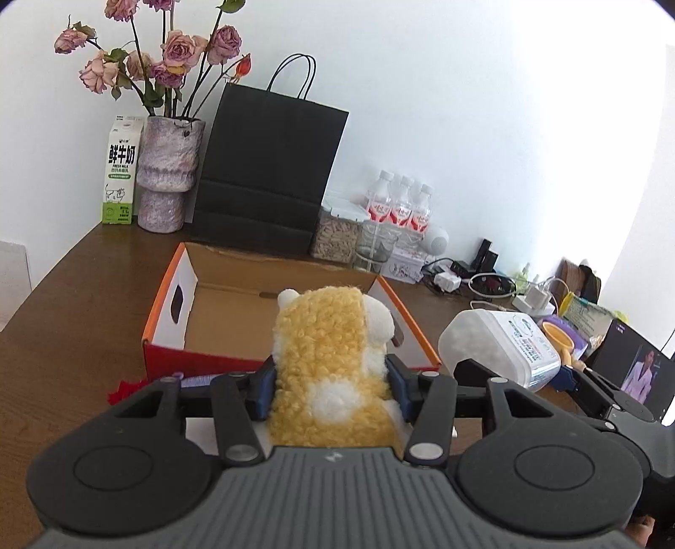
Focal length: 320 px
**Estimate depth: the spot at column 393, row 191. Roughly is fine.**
It's 76 cm away.

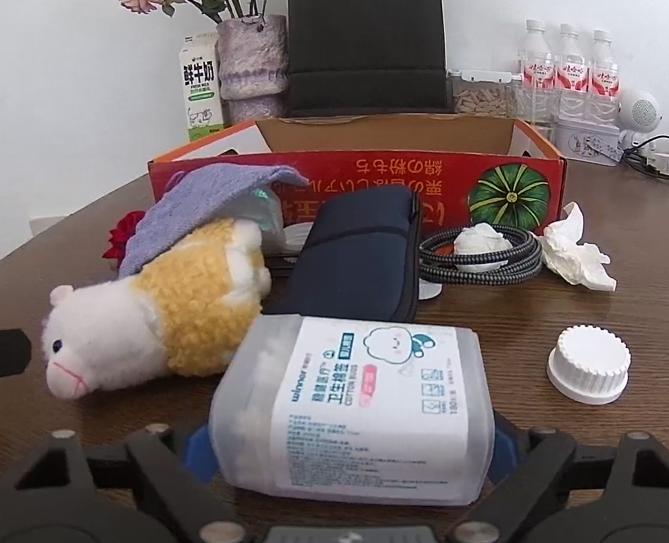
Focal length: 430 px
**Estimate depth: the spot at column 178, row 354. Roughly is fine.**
It's 18 cm away.

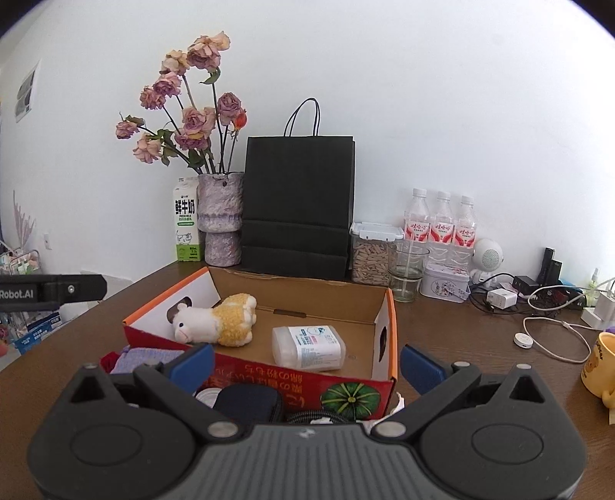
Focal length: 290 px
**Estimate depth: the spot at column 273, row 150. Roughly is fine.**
It's 61 cm away.

